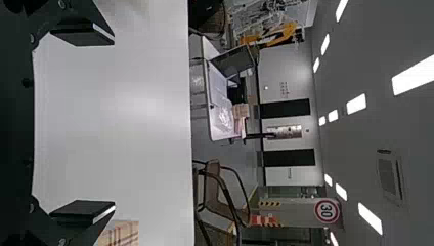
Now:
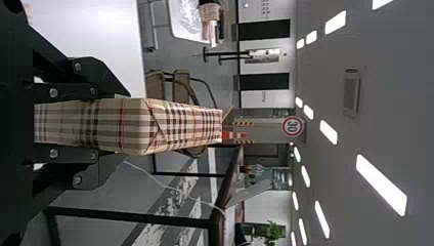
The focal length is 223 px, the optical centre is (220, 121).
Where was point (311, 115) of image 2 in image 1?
[345, 195]
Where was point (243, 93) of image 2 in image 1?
[267, 170]
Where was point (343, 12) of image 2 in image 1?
[362, 95]
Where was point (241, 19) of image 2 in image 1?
[262, 100]
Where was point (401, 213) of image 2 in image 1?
out of view
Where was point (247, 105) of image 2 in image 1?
[272, 182]
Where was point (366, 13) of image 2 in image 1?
[388, 98]
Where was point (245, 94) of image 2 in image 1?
[269, 171]
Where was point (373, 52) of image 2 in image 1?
[404, 135]
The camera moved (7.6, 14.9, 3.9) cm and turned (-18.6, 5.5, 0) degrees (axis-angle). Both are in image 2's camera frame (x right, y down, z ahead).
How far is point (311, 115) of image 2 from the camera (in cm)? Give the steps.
Match in image 1: (345, 195)
Lens distortion: small
With the camera's turn undone = (345, 195) rotated by (18.6, -5.5, 0) degrees = (313, 118)
Shift in y = 118 - 115 = 3 px, too small to triangulate
Depth ~ 693.8 cm
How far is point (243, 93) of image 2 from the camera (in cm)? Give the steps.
Match in image 1: (267, 170)
Lens distortion: small
With the camera's turn undone = (267, 170) rotated by (18.6, -5.5, 0) degrees = (244, 97)
Shift in y = 97 - 93 = 4 px, too small to triangulate
Depth ~ 1019.4 cm
